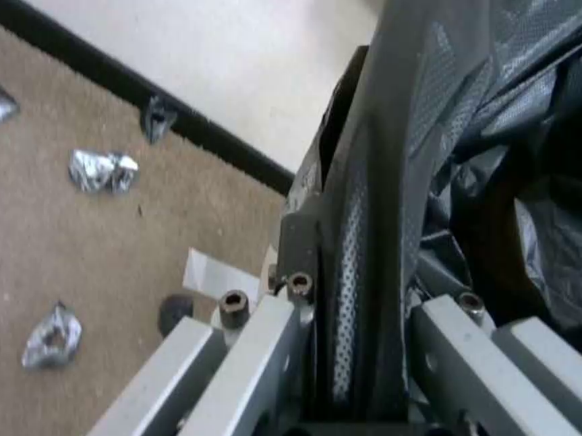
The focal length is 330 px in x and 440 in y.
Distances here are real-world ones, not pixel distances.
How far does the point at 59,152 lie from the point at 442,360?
22.39 inches

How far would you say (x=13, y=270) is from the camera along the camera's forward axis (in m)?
0.42

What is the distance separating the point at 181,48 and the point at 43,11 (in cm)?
20.4

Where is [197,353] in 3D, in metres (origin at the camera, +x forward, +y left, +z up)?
(0.083, 0.023, -0.025)

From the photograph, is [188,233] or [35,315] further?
[188,233]

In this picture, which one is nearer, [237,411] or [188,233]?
[237,411]

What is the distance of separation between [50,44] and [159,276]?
0.32 m

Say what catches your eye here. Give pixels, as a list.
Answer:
- trash bag [355,249]

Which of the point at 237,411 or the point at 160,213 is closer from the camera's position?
the point at 237,411

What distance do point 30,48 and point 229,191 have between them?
0.35m

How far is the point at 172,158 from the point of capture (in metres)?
0.60

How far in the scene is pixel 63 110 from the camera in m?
0.52

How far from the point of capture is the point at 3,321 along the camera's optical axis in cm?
40.1

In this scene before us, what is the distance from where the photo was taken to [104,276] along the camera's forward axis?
18.63 inches

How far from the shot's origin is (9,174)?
0.45 metres

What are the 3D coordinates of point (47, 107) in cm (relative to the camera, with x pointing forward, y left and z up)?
(50.5, 36.9, 12.6)

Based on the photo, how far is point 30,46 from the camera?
1.708ft

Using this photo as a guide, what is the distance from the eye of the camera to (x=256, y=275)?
0.61 metres
